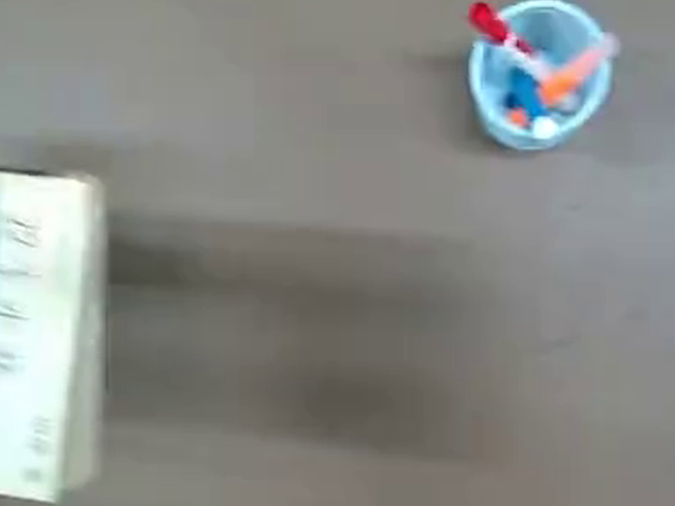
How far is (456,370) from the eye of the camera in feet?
1.893

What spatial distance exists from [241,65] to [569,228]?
310 mm

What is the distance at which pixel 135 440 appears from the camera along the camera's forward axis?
0.654 metres

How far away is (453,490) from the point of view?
1.902 ft

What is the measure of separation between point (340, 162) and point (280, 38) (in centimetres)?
11.6

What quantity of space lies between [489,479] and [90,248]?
1.264ft

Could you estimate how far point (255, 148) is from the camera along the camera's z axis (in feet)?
2.026

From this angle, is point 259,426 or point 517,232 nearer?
point 517,232

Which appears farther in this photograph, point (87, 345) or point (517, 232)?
point (517, 232)

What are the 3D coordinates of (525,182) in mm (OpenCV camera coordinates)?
(153, -58, 560)

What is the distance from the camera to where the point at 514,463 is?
566 mm

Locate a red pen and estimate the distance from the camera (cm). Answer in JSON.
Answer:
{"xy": [499, 27], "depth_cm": 44.7}

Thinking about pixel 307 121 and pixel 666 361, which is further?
pixel 307 121

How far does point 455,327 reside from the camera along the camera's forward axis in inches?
22.70

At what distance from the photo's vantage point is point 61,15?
0.661m

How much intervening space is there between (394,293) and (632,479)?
253 millimetres

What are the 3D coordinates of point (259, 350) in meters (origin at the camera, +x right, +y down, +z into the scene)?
(-0.068, 0.087, 0.621)

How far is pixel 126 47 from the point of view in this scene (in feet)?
2.119
